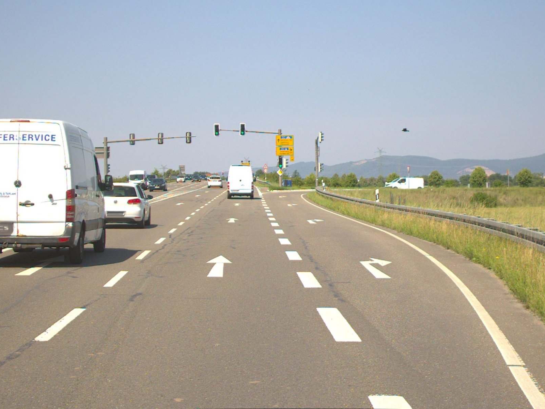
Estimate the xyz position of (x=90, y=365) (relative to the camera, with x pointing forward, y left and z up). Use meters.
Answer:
(9.89, 1.54, -1.35)

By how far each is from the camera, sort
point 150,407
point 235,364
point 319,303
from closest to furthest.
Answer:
1. point 150,407
2. point 235,364
3. point 319,303

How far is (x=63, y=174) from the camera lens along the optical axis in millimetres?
19967

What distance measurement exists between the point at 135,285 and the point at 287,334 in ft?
19.1

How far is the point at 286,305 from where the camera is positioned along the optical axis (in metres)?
14.5

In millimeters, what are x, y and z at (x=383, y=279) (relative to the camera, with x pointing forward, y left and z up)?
(18508, -1753, -1177)

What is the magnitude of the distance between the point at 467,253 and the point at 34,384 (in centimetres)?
1747

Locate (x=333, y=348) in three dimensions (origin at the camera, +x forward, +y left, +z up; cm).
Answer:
(1081, -56, -133)

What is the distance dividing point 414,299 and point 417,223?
68.1ft

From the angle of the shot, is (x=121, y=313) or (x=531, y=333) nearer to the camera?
(x=531, y=333)

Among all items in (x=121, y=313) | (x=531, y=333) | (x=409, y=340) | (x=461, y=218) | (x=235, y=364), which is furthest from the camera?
(x=461, y=218)

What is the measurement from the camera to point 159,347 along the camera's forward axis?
35.4 feet

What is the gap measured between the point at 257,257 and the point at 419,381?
574 inches

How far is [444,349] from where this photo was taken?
10.8m

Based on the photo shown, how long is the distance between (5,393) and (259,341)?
3.31 metres

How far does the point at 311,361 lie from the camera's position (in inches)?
395

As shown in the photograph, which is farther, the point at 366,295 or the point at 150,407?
the point at 366,295

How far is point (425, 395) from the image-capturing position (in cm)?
860

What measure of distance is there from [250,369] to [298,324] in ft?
10.4

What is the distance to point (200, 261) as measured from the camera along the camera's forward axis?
21804mm

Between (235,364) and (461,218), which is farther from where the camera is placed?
(461,218)

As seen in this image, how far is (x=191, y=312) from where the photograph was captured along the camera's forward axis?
44.7 feet

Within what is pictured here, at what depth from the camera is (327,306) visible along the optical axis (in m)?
14.6
